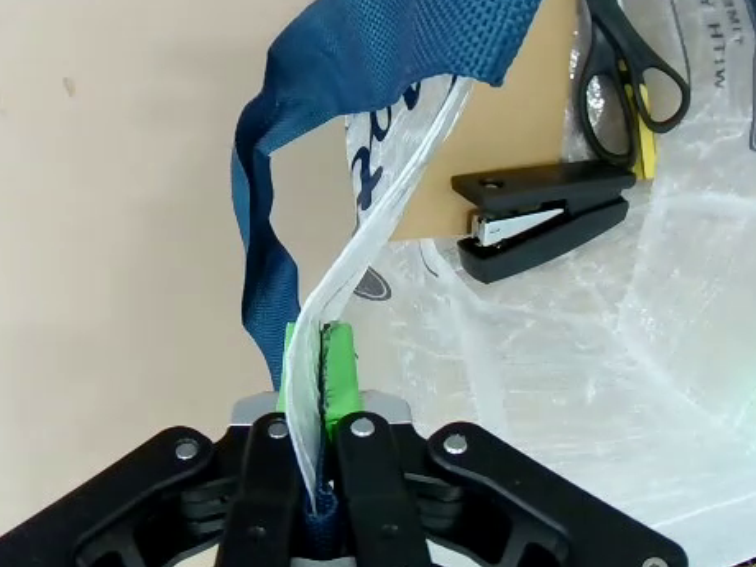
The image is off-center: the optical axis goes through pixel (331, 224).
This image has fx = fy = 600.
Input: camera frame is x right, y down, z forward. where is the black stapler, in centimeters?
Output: (11.5, -0.7, 31.8)
